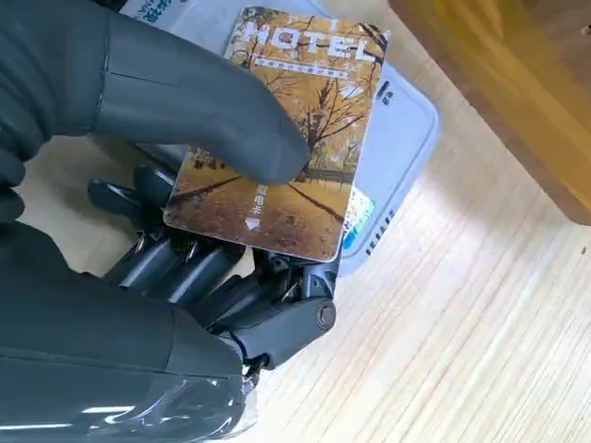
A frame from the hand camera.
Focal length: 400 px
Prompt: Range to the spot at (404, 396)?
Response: Approx. 19.9 cm

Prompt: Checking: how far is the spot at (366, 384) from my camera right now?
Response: Approx. 19.4 cm

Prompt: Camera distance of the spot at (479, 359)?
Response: Approx. 21.1 cm

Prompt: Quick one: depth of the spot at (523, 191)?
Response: Approx. 22.0 cm

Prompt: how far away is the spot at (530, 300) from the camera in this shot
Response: Approx. 21.9 cm

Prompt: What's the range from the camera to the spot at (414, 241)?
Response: Approx. 20.2 cm

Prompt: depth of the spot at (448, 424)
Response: Approx. 20.7 cm

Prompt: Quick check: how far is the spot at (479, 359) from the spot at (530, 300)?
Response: Approx. 4.5 cm

